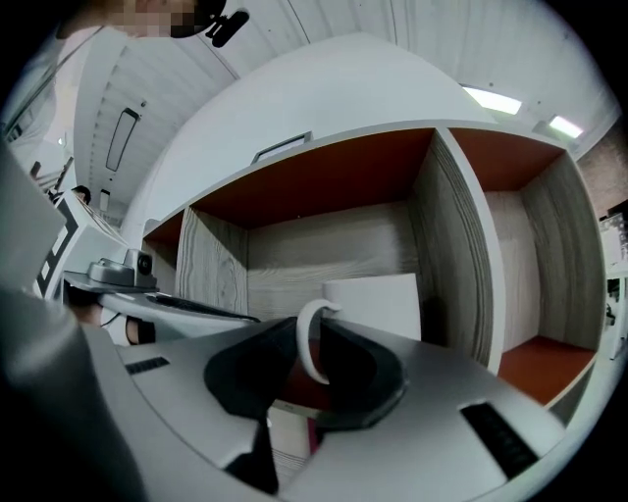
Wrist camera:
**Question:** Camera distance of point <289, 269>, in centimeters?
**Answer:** 24.6cm.

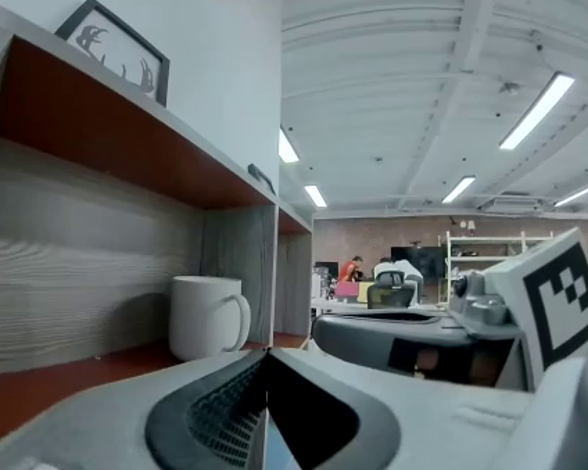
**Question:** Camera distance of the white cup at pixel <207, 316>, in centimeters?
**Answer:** 18.8cm.

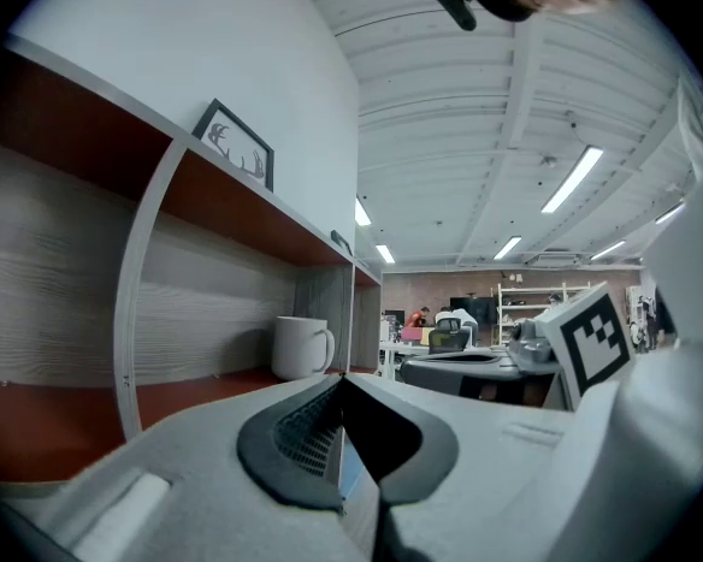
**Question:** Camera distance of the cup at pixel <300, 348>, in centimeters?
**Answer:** 23.6cm.

